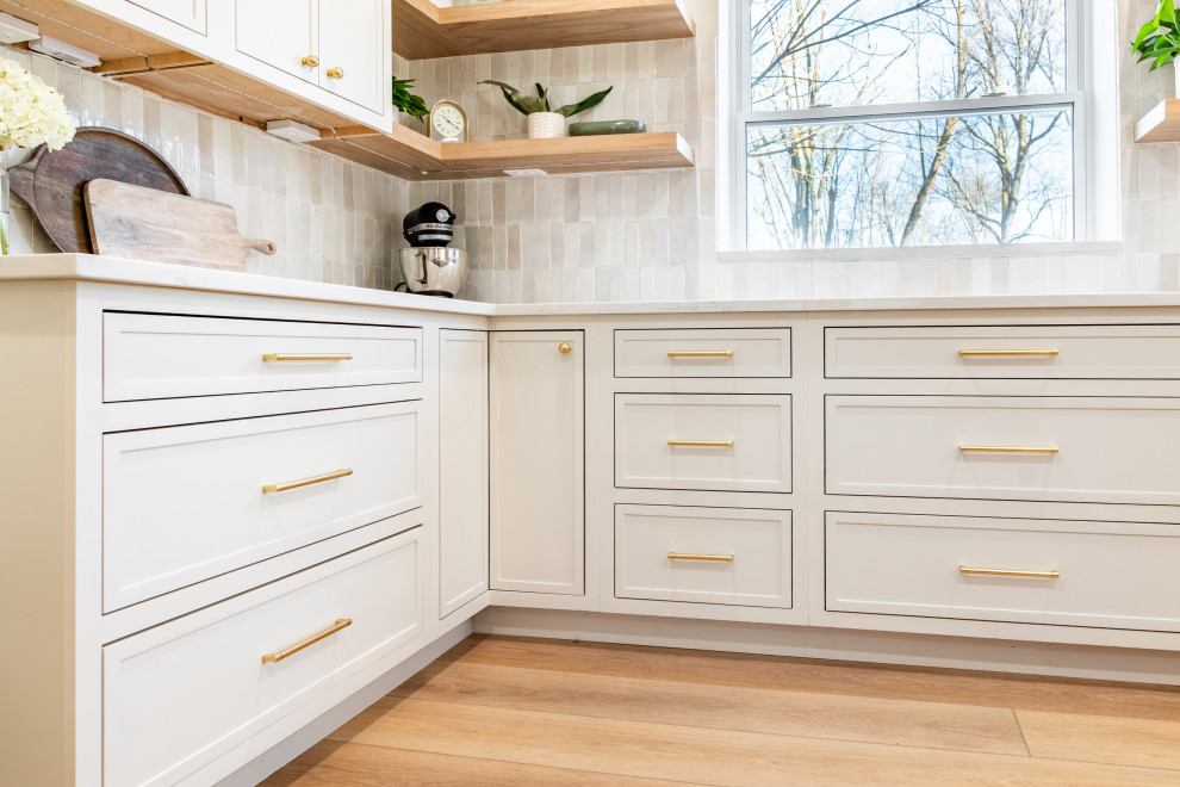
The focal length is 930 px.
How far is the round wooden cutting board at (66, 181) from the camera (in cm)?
173.6
